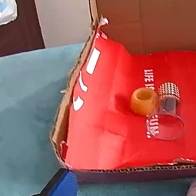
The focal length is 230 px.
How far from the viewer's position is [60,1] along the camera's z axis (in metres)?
1.38

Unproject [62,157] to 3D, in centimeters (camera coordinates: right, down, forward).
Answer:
(-3.1, 4.8, 18.4)

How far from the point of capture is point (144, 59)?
37.8 centimetres

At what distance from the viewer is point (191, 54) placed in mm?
361

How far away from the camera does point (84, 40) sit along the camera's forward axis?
59.92 inches

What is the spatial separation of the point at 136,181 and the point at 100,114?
3.48 inches

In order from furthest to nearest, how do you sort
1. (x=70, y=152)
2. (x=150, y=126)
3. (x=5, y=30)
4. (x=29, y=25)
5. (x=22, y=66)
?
(x=29, y=25), (x=5, y=30), (x=22, y=66), (x=150, y=126), (x=70, y=152)

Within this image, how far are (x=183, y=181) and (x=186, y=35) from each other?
264 millimetres

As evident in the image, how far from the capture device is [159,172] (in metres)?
0.17

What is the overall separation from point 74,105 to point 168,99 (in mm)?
107

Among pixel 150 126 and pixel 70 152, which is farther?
pixel 150 126

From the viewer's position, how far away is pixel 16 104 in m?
0.35

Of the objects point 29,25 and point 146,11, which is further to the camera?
point 29,25

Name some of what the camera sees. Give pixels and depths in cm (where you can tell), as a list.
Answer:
- open cardboard tray [195, 20]: 33.8 cm
- orange ring [143, 101]
- clear bottle [168, 115]

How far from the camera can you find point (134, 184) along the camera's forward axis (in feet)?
0.66

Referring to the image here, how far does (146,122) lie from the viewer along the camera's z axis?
0.26 m

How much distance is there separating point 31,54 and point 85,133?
336 millimetres

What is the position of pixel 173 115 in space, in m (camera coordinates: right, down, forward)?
(0.088, 0.021, 0.253)
